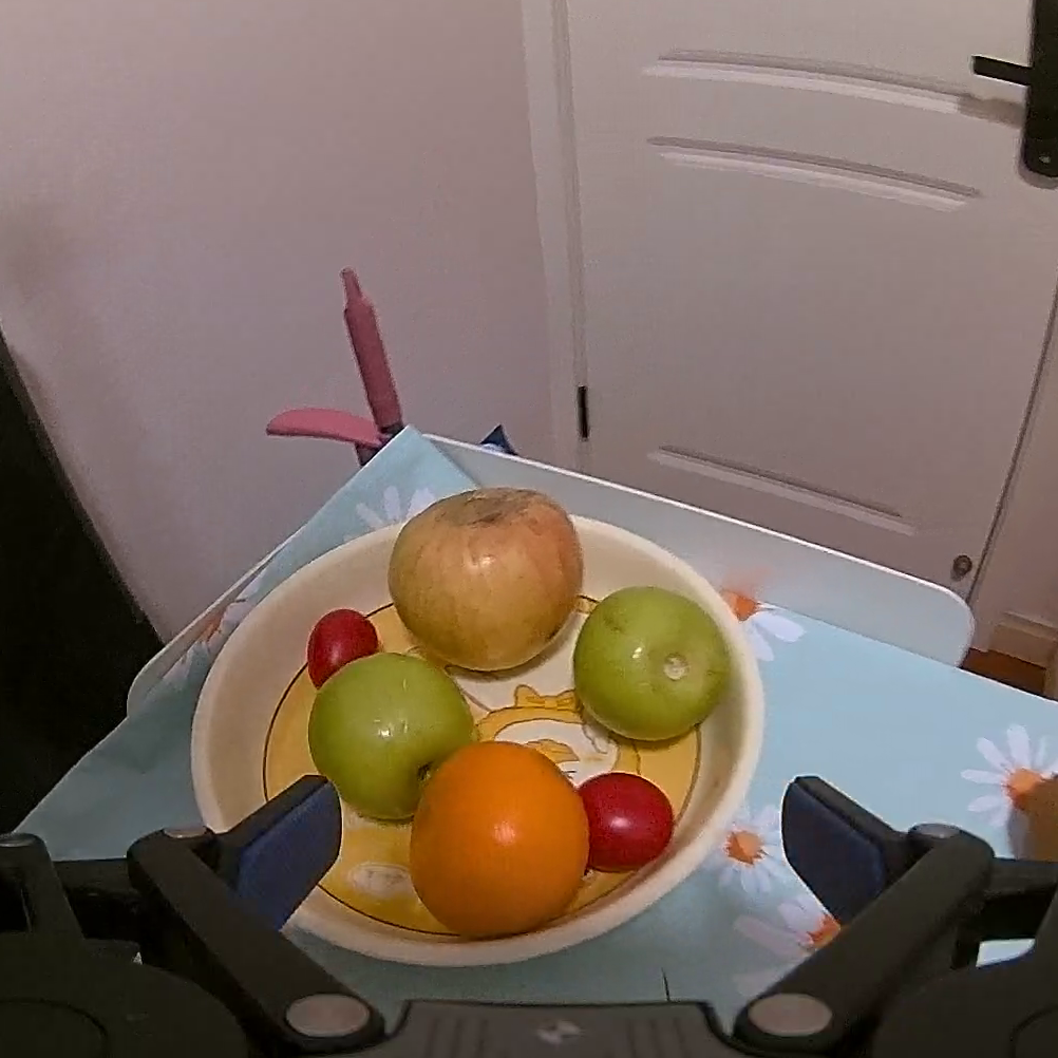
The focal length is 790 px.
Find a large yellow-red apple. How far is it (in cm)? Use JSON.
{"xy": [485, 575], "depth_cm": 27.1}
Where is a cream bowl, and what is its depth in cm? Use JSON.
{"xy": [730, 627], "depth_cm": 28.2}
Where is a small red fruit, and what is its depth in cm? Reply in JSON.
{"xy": [627, 822], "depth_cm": 23.1}
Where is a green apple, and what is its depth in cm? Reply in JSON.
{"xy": [393, 731], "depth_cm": 23.7}
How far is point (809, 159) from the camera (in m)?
0.938
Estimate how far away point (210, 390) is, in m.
0.786
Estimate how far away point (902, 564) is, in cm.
129.0
